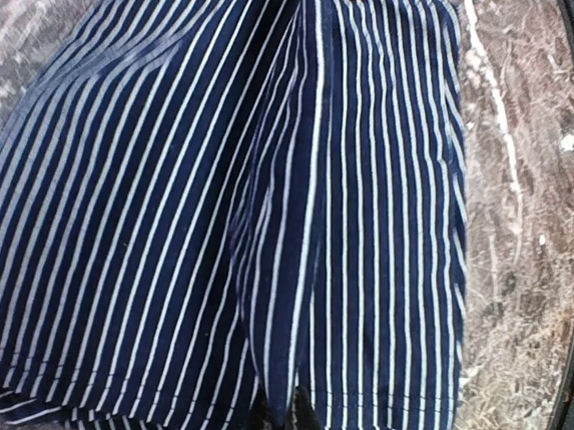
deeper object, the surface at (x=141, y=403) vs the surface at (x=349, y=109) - the surface at (x=349, y=109)
